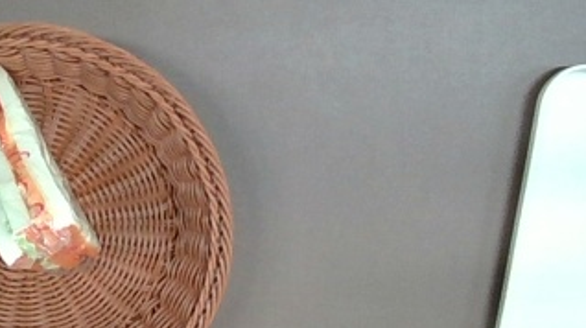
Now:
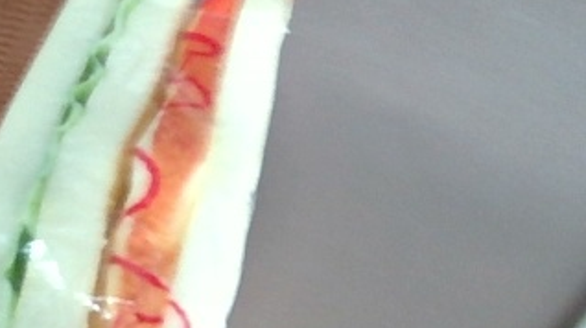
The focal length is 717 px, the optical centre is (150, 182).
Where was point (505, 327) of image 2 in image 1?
[472, 194]
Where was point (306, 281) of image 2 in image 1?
[312, 221]
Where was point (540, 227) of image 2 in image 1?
[458, 111]
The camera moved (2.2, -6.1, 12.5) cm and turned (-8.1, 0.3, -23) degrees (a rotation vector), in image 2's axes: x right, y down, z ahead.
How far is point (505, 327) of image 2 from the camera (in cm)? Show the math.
In image 1: (472, 194)
Lens distortion: small
Corrected for the turn = (472, 194) rotated by (8.1, -0.3, 23) degrees = (456, 219)
Parallax in y = 219 - 327 = -108 px
Pixels from centre = 219 - 182 = 37 px
Depth = (focal length · move down - pixels from centre · move ahead) / parallax = (717 · (-6.1) - 37 · 12.5) / (-108) = (-4373.7 - 462.5) / (-108) = -4836.2 / (-108) = 44.8 cm
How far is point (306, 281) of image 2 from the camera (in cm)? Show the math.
In image 1: (312, 221)
Lens distortion: small
Corrected for the turn = (312, 221) rotated by (8.1, -0.3, 23) degrees = (300, 181)
Parallax in y = 181 - 281 = -100 px
Pixels from centre = 181 - 182 = -1 px
Depth = (focal length · move down - pixels from centre · move ahead) / parallax = (717 · (-6.1) - (-1) · 12.5) / (-100) = (-4373.7 - (-12.5)) / (-100) = -4361.2 / (-100) = 43.6 cm
